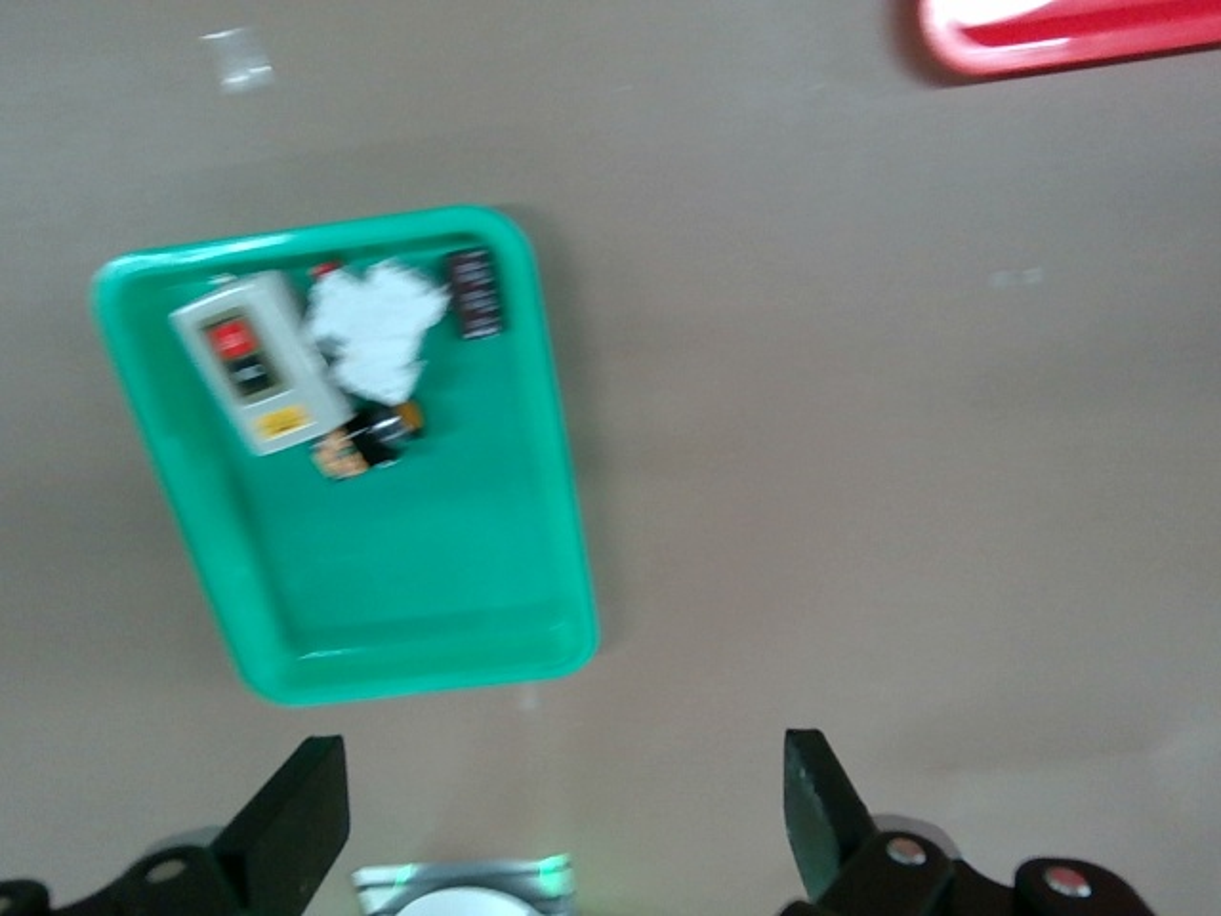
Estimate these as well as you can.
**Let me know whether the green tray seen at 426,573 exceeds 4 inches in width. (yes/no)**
Yes.

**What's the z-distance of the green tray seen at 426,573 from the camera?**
0.541 metres.

